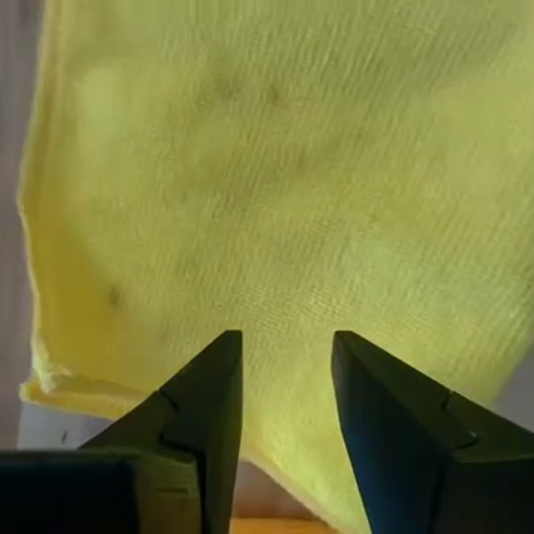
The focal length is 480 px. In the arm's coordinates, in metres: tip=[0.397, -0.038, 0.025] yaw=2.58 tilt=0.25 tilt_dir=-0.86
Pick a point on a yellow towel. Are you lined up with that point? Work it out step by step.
Yellow towel: at (322, 165)
Where the gripper would land: (312, 307)
Error right in the image: about 0.001 m
Error up in the image: about 0.041 m
Image right, in the arm's axes = (cos(yaw), sin(yaw)) = (cos(2.58), sin(2.58)) = (-0.846, 0.533)
Image up, in the arm's axes = (-sin(yaw), cos(yaw)) = (-0.533, -0.846)
Move = error right * image right + error up * image up = 0.001 * (-0.846, 0.533) + 0.041 * (-0.533, -0.846) = (-0.023, -0.034) m
New position = tip + move = (0.397, -0.038) + (-0.023, -0.034) = (0.374, -0.072) m
Distance to move = sqrt((-0.023)^2 + (-0.034)^2) = 0.041 m
Lined up (within 0.02 m)? 0.041 >= 0.02, so no
